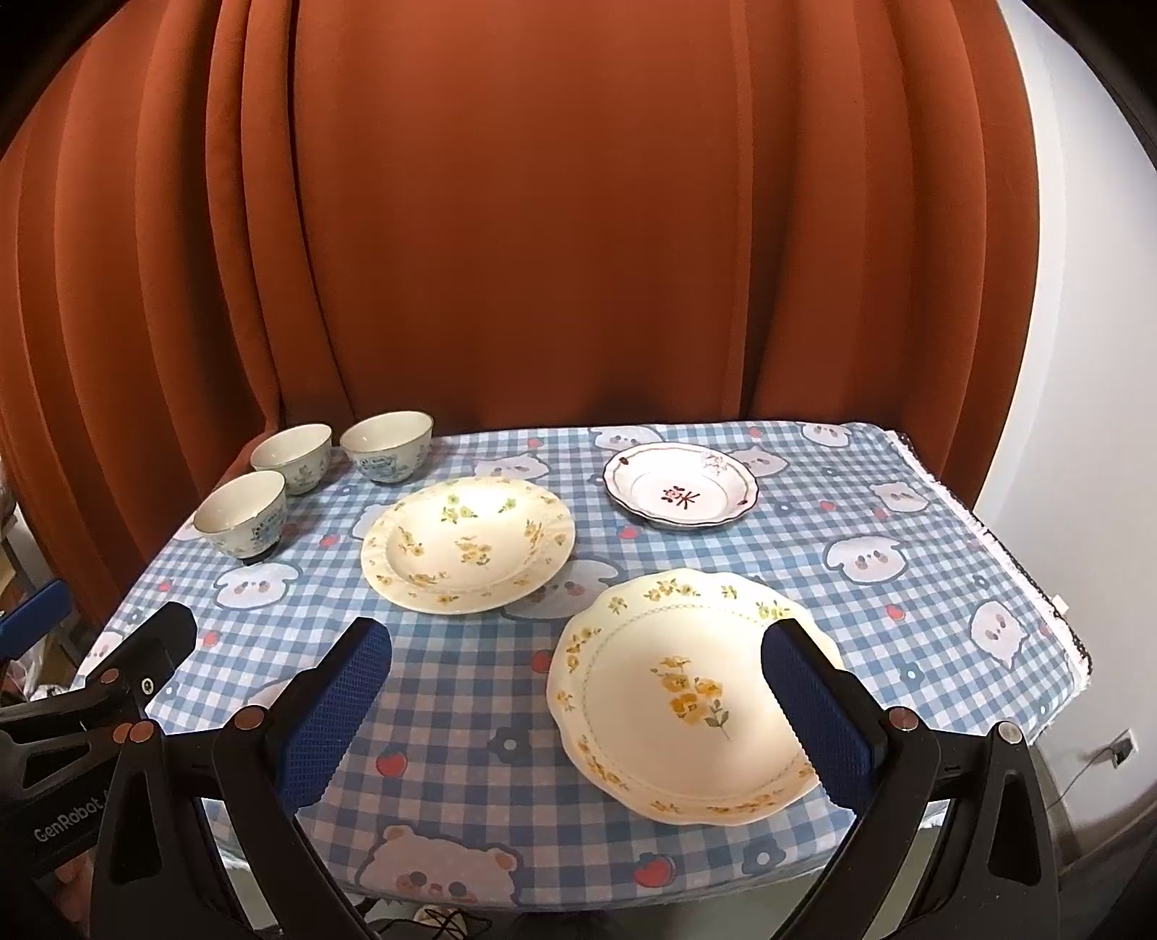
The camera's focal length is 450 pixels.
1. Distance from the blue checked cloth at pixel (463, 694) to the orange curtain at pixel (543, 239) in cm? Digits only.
52.5
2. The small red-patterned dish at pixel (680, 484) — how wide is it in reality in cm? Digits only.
17.5
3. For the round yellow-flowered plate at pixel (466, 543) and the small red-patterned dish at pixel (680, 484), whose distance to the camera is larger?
small red-patterned dish
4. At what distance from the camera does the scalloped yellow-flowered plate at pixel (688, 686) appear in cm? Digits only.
29.9
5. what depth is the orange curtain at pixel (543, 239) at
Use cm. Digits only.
51.0
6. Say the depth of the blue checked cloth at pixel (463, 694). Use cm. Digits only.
30.2
